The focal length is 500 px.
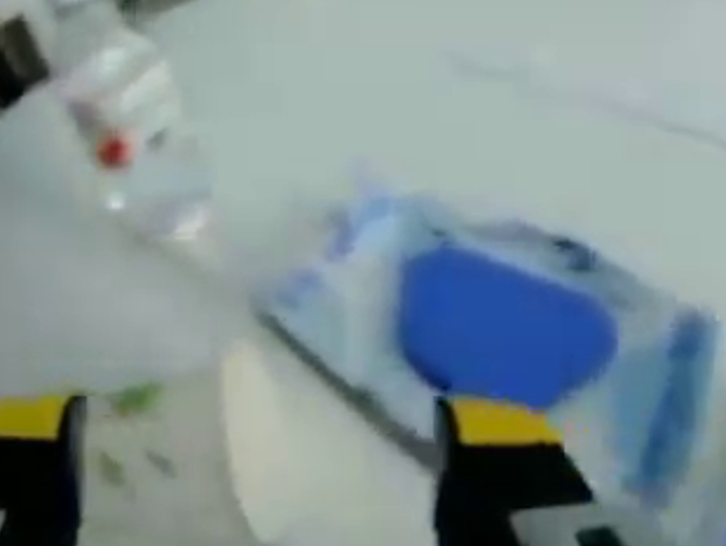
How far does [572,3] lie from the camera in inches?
18.31

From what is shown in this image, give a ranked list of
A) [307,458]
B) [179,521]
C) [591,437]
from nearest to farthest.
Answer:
[179,521], [591,437], [307,458]

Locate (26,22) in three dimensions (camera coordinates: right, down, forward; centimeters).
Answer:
(-121.5, -90.2, 134.6)

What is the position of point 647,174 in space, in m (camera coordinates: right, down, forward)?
(0.190, -0.053, 0.285)

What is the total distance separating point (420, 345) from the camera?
0.710ft

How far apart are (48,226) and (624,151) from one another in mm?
414

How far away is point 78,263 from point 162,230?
0.214 ft

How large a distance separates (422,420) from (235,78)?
1.174 ft

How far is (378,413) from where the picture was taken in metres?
0.211

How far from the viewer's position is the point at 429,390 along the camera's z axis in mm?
206

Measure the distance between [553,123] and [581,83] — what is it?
68 mm

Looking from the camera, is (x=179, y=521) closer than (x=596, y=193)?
Yes

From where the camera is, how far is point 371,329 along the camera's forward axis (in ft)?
0.753

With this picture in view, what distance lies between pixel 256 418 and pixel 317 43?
40.0cm

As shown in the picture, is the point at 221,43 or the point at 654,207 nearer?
the point at 654,207

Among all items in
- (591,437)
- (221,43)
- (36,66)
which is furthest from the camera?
(36,66)

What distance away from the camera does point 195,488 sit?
0.143 m

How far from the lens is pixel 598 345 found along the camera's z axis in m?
0.201

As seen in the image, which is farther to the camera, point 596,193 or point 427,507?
point 596,193

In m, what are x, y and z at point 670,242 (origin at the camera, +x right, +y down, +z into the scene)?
(0.180, -0.008, 0.248)

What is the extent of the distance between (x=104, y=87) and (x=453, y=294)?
0.193 meters

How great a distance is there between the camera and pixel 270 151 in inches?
13.42

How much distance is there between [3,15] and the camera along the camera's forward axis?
126.4 centimetres
